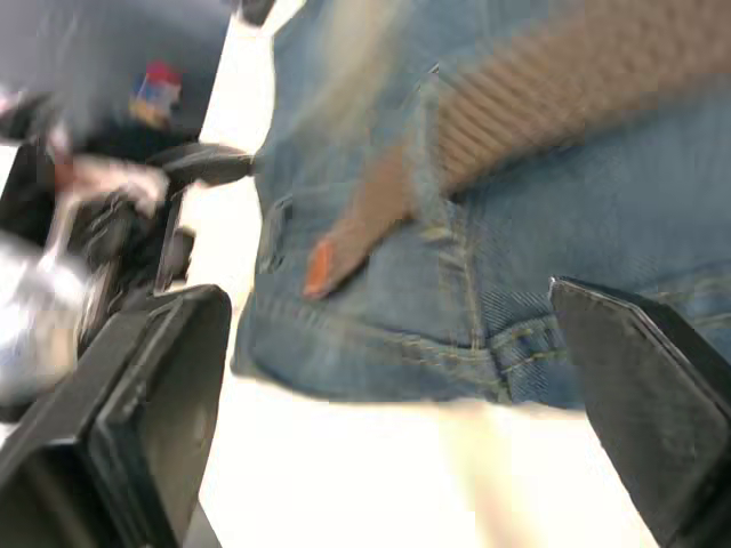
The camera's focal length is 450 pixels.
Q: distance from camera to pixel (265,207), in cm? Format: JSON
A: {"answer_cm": 37.0}
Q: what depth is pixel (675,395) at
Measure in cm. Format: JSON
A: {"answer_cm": 6.3}
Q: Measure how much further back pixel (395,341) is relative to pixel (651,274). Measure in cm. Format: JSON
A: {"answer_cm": 7.1}
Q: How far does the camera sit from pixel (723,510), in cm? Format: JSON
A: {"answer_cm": 5.9}
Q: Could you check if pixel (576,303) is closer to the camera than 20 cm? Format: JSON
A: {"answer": true}
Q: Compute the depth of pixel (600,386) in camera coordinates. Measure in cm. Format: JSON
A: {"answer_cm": 8.4}
